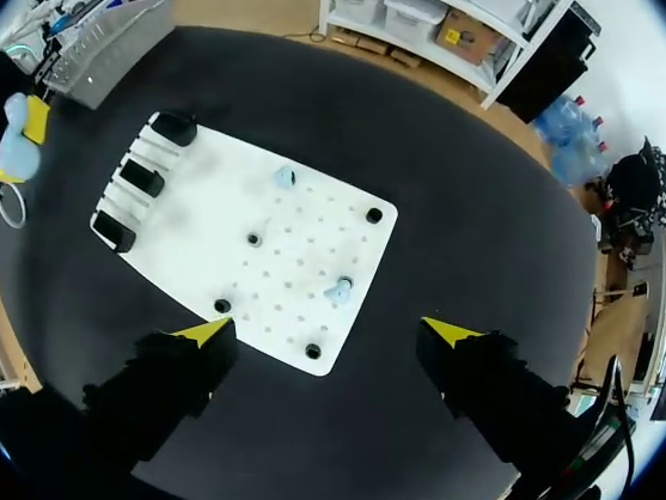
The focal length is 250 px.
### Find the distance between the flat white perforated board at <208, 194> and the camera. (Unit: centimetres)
about 20.4 centimeters

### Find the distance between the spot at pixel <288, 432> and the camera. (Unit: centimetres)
about 18.2 centimeters

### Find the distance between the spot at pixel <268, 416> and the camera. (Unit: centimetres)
about 18.4 centimeters

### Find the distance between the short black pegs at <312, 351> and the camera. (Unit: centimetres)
about 18.4 centimeters

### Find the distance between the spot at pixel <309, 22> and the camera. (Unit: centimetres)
about 121.3 centimeters

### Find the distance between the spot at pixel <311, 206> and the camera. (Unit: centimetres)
about 21.0 centimeters

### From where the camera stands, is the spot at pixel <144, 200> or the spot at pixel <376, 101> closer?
the spot at pixel <144, 200>

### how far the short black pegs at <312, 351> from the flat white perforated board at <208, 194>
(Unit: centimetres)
about 16.0 centimeters

